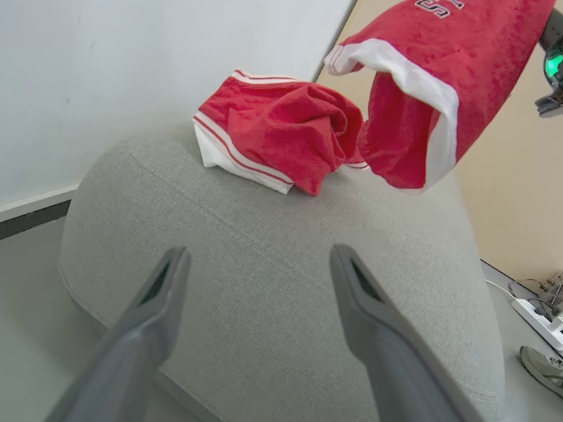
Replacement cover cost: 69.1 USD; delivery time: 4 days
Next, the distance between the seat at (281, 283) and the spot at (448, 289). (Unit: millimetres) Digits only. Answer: 204
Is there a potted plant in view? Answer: No, there is no potted plant in view.
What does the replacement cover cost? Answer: 69.1 USD
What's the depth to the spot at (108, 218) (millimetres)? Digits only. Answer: 383
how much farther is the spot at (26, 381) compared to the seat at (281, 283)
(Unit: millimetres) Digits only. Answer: 75
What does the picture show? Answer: Red fabric with white trim lies on and hangs above a grey upholstered seat, with two dark gripper fingers in the foreground.
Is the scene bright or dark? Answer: The scene is brightly and fairly evenly lit.
